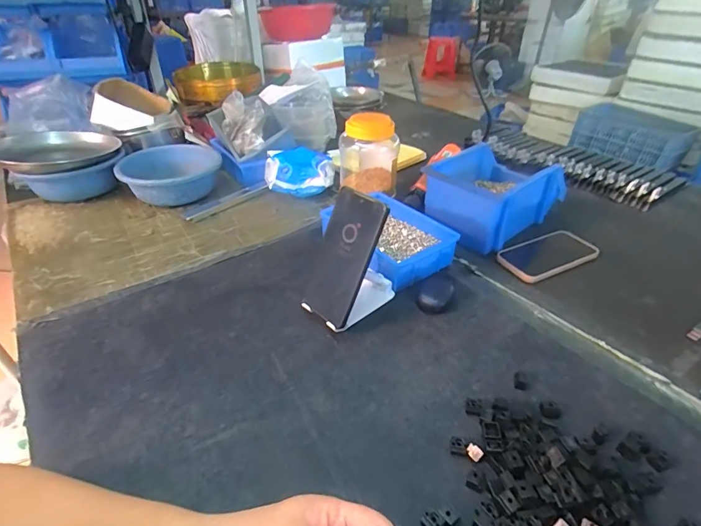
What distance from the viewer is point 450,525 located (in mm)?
331

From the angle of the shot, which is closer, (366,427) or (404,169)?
(366,427)

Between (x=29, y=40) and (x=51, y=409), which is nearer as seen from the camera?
(x=51, y=409)

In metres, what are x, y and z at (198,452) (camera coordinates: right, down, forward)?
(-0.148, 0.184, 0.391)

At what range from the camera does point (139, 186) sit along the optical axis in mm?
778

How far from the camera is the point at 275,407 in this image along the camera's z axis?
1.415 feet

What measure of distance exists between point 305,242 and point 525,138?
72.8 cm

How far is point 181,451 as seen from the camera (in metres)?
0.391

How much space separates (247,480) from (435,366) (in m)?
0.238

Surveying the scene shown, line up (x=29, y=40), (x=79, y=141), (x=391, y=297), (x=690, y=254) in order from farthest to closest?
(x=29, y=40) → (x=79, y=141) → (x=690, y=254) → (x=391, y=297)

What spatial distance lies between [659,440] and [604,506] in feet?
0.421

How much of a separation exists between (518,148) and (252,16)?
97.1 centimetres

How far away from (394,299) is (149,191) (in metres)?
0.535

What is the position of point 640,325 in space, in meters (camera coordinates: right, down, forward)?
(0.384, 0.082, 0.535)

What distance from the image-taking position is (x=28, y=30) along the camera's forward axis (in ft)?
3.544

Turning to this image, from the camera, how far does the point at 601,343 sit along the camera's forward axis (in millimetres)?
512

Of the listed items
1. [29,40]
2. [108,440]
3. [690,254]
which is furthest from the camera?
[29,40]

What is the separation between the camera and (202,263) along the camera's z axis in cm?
65.5

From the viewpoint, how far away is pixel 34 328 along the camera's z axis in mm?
526

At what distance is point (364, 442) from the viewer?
401 mm

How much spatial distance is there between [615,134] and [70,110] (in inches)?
97.00

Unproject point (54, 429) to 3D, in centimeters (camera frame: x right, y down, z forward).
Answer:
(-30.2, 17.0, 41.0)
